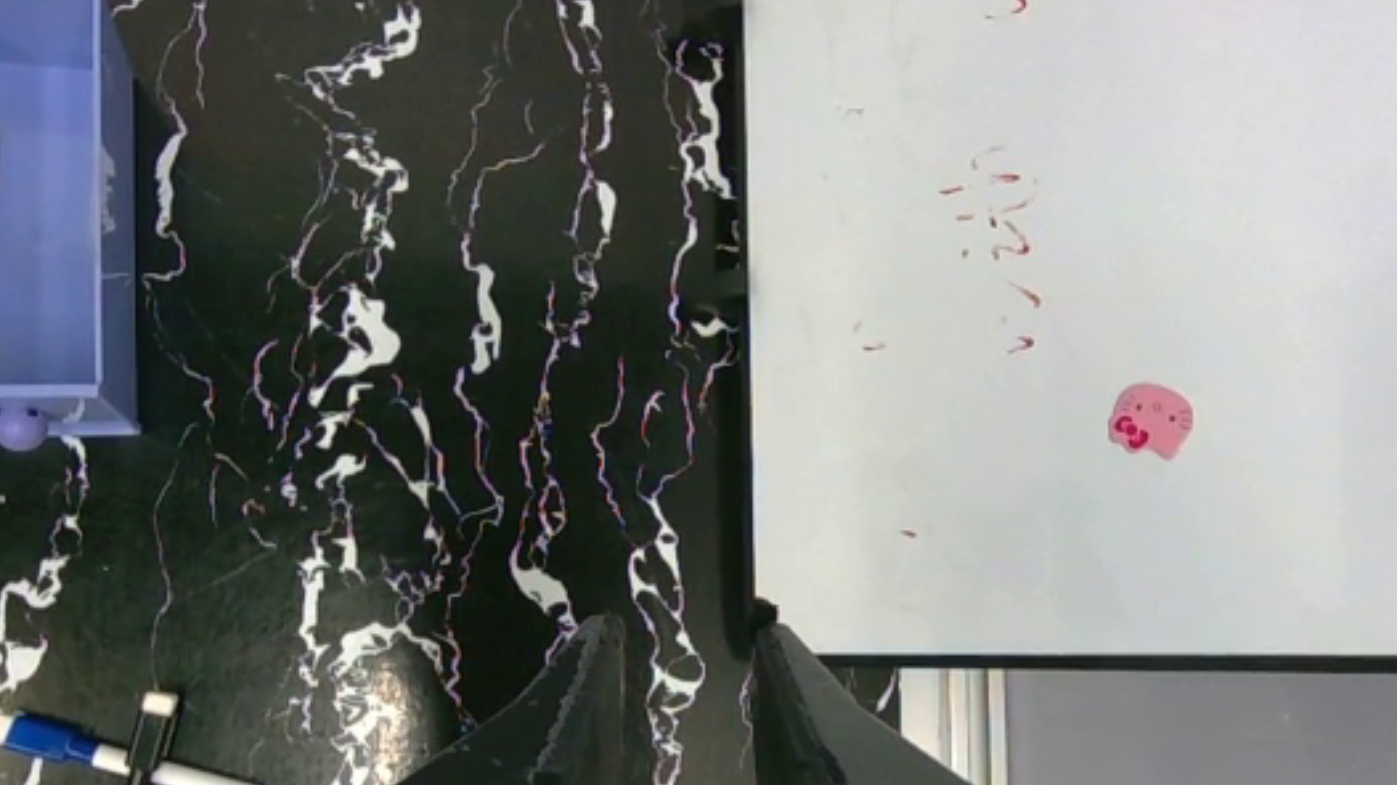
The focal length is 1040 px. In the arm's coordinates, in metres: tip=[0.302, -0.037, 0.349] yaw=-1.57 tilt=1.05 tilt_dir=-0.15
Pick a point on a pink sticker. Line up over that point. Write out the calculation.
Pink sticker: pixel (1151, 417)
Going straight down, the gripper lands at: (514, 665)
Offset right in the image: about 0.213 m
Offset up in the image: about 0.084 m
Image right, in the arm's axes = (cos(yaw), sin(yaw)) = (cos(-1.57), sin(-1.57)) = (0.001, -1.000)
Image up, in the arm's axes = (-sin(yaw), cos(yaw)) = (1.000, 0.001)
Move = offset right * image right + offset up * image up = 0.213 * (0.001, -1.000) + 0.084 * (1.000, 0.001) = (0.084, -0.213) m
Target = tip + move = (0.302, -0.037) + (0.084, -0.213) = (0.386, -0.250) m
Length of the move = sqrt(0.084^2 + (-0.213)^2) = 0.229 m
Already lined up (within 0.02 m)? 0.229 >= 0.02, so no
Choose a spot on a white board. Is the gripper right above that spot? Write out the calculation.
White board: pixel (1233, 118)
Going straight down, the gripper lands at: (514, 665)
Offset right in the image: about 0.233 m
Offset up in the image: about 0.186 m
Image right, in the arm's axes = (cos(yaw), sin(yaw)) = (cos(-1.57), sin(-1.57)) = (0.001, -1.000)
Image up, in the arm's axes = (-sin(yaw), cos(yaw)) = (1.000, 0.001)
Move = offset right * image right + offset up * image up = 0.233 * (0.001, -1.000) + 0.186 * (1.000, 0.001) = (0.186, -0.233) m
Target = tip + move = (0.302, -0.037) + (0.186, -0.233) = (0.488, -0.270) m
Length of the move = sqrt(0.186^2 + (-0.233)^2) = 0.298 m
Lined up (within 0.02 m)? 0.298 >= 0.02, so no
